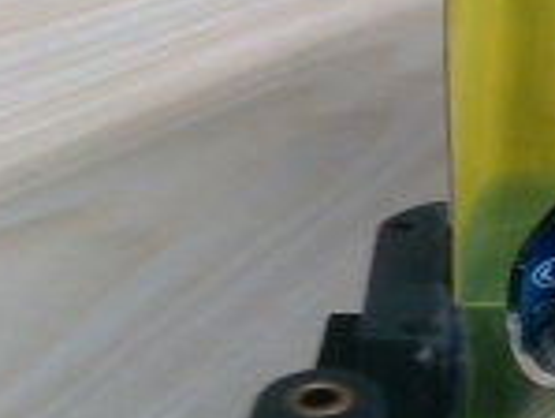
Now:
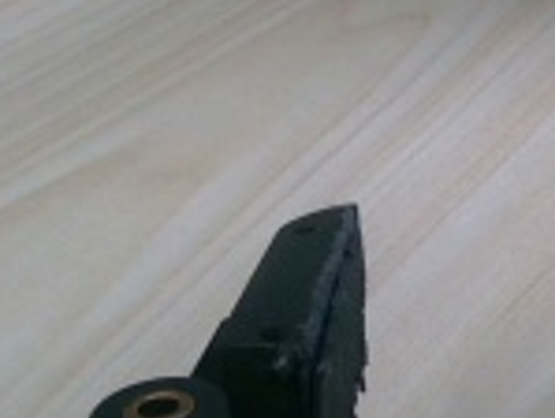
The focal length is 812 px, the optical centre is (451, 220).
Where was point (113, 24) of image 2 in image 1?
[79, 80]
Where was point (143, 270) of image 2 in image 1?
[88, 333]
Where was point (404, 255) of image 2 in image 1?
hidden
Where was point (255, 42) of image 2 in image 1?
[220, 119]
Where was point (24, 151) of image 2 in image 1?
out of view
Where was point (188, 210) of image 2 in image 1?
[140, 277]
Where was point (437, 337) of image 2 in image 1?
out of view
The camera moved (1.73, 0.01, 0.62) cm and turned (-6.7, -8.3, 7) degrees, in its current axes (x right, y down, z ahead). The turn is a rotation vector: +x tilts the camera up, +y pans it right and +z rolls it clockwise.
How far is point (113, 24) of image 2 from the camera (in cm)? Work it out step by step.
Match in image 1: (79, 80)
Lens distortion: small
With the camera's turn undone = (79, 80) rotated by (6.7, 8.3, -7) degrees = (187, 29)
Parallax in x = 187 - 113 = 74 px
Pixels from centre = 187 - 451 = -264 px
Depth = (focal length * move right - pixels from centre * move ahead) / parallax = (812 * 1.73 - (-264) * 0.62) / 74 = (1404.76 - (-163.68)) / 74 = 1568.44 / 74 = 21.2 cm
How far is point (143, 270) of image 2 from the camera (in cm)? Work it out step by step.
Match in image 1: (88, 333)
Lens distortion: small
With the camera's turn undone = (88, 333) rotated by (6.7, 8.3, -7) degrees = (234, 268)
Parallax in x = 234 - 143 = 91 px
Pixels from centre = 234 - 451 = -217 px
Depth = (focal length * move right - pixels from centre * move ahead) / parallax = (812 * 1.73 - (-217) * 0.62) / 91 = (1404.76 - (-134.54)) / 91 = 1539.3 / 91 = 16.9 cm
